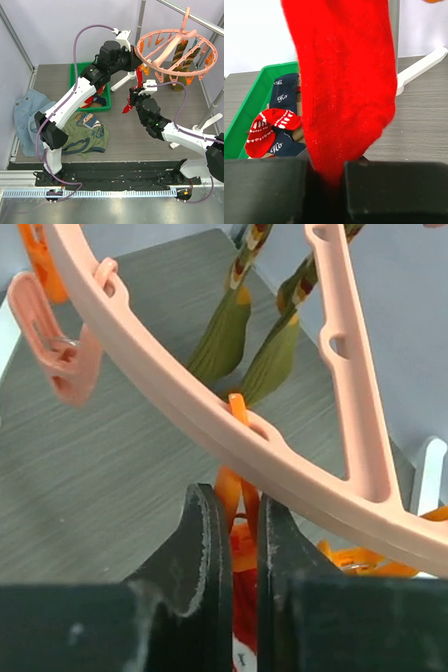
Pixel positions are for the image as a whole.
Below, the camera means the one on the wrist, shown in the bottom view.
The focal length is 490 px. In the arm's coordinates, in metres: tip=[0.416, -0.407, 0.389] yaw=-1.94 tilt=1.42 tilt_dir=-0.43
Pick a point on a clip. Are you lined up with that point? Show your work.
Clip: at (235, 476)
Where the gripper would land if lowered vertically: (96, 650)
Gap right in the image ~ -0.012 m (as if seen from straight overhead; perspective puts the point's pixel right of the landing spot)
Gap up in the image ~ -0.006 m (as if seen from straight overhead; perspective puts the point's pixel above the landing spot)
Image right, in the arm's axes = (cos(yaw), sin(yaw)) = (cos(-1.94), sin(-1.94)) = (-0.361, -0.933)
Image up, in the arm's axes = (-sin(yaw), cos(yaw)) = (0.933, -0.361)
Move = gap right * image right + gap up * image up = -0.012 * (-0.361, -0.933) + (-0.006) * (0.933, -0.361) = (-0.001, 0.013) m
New position = tip + move = (0.416, -0.407) + (-0.001, 0.013) = (0.415, -0.394) m
Distance to move = sqrt((-0.001)**2 + 0.013**2) = 0.013 m
Lined up (within 0.02 m)? 0.013 < 0.02, so yes
